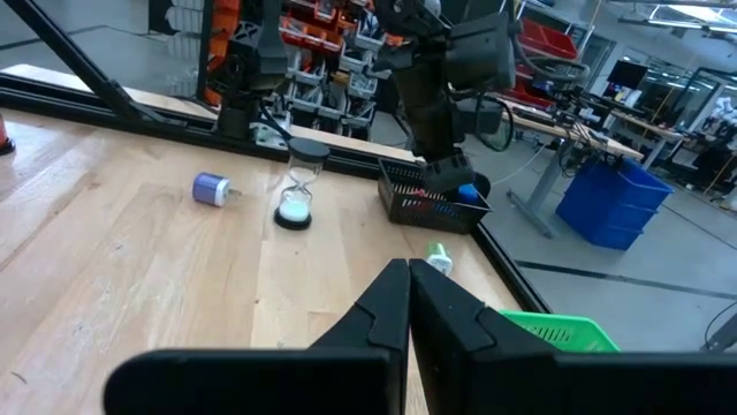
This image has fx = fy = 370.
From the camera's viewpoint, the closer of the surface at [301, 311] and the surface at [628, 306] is the surface at [301, 311].
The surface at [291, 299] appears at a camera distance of 1 foot.
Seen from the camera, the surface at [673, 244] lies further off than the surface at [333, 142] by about 9 feet.
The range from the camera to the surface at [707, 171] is 16 feet.
